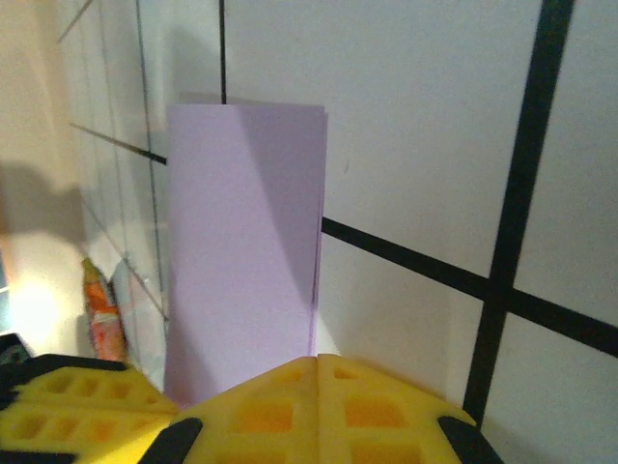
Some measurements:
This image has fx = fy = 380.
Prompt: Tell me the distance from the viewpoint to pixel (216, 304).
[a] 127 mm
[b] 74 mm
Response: [a] 127 mm

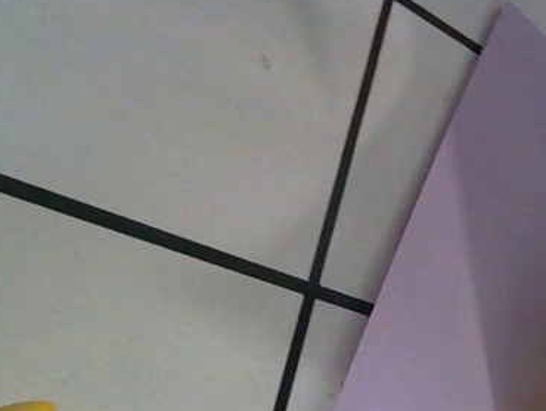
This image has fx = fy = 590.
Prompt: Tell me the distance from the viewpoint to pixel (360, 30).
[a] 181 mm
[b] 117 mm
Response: [a] 181 mm

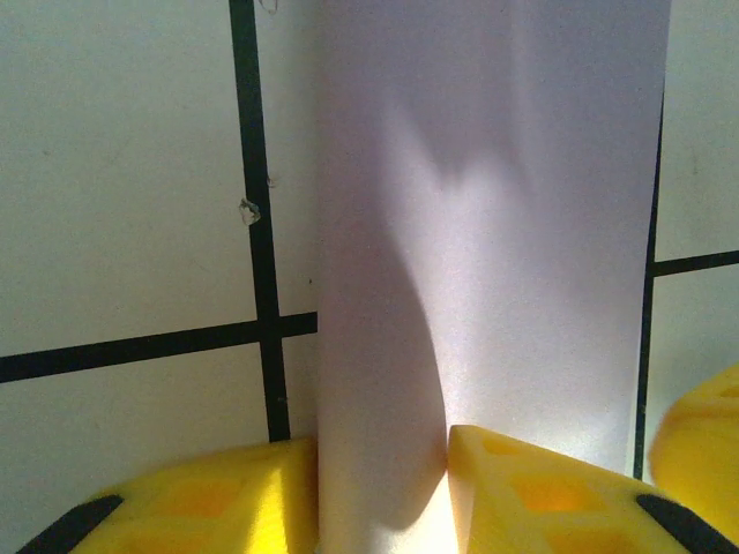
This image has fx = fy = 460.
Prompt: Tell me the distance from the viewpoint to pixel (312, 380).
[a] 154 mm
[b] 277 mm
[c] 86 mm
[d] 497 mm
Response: [c] 86 mm

